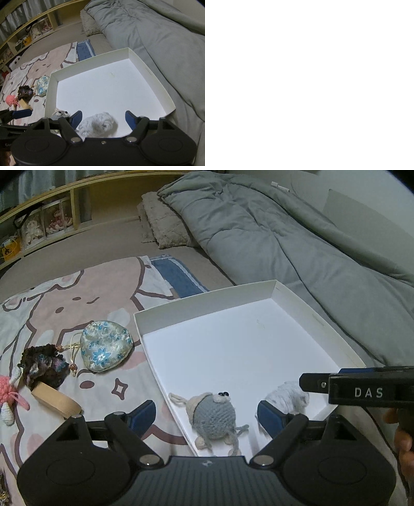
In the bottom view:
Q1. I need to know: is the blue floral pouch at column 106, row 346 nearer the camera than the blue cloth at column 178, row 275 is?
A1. yes

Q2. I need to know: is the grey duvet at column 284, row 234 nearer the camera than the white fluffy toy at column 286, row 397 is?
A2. no

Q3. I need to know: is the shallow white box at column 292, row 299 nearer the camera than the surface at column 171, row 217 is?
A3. yes

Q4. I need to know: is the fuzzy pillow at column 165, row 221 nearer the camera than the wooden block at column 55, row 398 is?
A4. no

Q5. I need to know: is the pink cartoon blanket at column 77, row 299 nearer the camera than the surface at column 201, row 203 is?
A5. yes

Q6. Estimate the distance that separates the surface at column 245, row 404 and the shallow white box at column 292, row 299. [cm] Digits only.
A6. 25.5

